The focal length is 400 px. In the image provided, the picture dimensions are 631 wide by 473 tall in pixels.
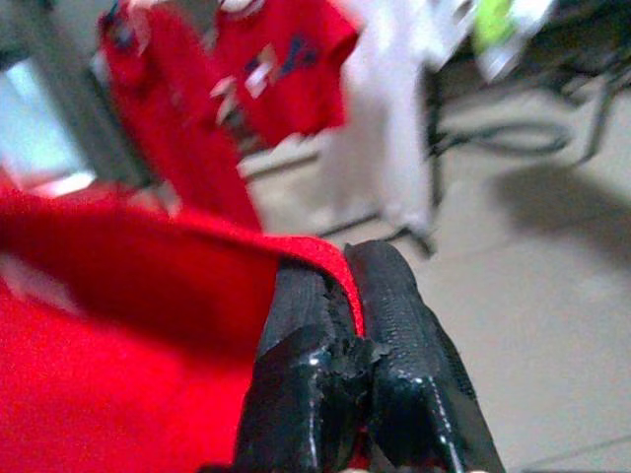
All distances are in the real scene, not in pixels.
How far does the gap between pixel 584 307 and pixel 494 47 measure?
583mm

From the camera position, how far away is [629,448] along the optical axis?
64.8 centimetres

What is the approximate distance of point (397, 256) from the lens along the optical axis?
80 millimetres

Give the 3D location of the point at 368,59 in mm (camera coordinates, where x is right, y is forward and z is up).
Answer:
(123, 920, 403)

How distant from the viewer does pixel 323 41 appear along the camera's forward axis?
2.652ft

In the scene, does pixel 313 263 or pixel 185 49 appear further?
pixel 185 49

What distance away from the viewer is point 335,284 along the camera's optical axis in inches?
2.73

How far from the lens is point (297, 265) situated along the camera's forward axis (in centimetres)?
7.4

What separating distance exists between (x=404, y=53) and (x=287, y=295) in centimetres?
92.8

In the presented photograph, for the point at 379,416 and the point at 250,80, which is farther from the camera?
the point at 250,80

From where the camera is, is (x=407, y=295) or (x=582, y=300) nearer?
(x=407, y=295)

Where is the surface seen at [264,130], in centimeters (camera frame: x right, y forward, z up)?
(-12.9, 100.2, 25.8)

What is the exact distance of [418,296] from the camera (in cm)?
7.0

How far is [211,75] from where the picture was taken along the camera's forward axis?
2.592 ft

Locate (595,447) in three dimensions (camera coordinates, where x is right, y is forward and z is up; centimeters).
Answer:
(46.7, 66.0, -36.0)

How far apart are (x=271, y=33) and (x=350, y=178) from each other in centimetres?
44.1

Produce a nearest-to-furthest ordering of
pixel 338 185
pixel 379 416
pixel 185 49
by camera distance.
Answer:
pixel 379 416 → pixel 185 49 → pixel 338 185

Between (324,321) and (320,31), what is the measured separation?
858mm

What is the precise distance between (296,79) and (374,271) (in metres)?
0.888

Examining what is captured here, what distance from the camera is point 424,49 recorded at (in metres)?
0.829

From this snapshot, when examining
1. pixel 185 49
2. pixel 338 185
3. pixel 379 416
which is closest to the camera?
pixel 379 416

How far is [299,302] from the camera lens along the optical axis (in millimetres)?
66
